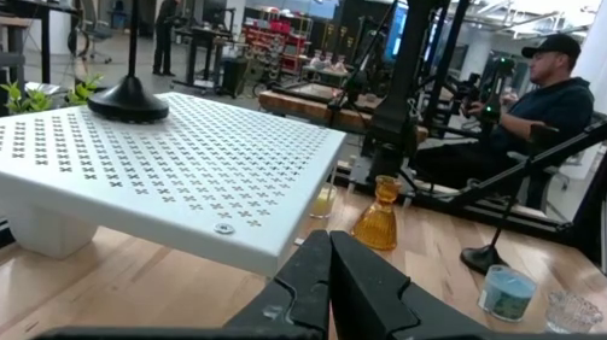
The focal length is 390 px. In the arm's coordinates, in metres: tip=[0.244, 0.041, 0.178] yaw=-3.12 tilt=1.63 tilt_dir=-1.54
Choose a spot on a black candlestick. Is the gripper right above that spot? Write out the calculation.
Black candlestick: pixel (122, 104)
Going straight down, the gripper lands: below the image
Error right in the image ≈ -0.154 m
Error up in the image ≈ 0.231 m
Image right, in the arm's axes = (cos(yaw), sin(yaw)) = (cos(-3.12), sin(-3.12)) = (-1.000, -0.022)
Image up, in the arm's axes = (-sin(yaw), cos(yaw)) = (0.022, -1.000)
Move = error right * image right + error up * image up = -0.154 * (-1.000, -0.022) + 0.231 * (0.022, -1.000) = (0.159, -0.228) m
Target = tip + move = (0.244, 0.041) + (0.159, -0.228) = (0.403, -0.187) m
Distance to move = sqrt(0.159^2 + (-0.228)^2) = 0.278 m
Lined up (within 0.02 m)? 0.278 >= 0.02, so no
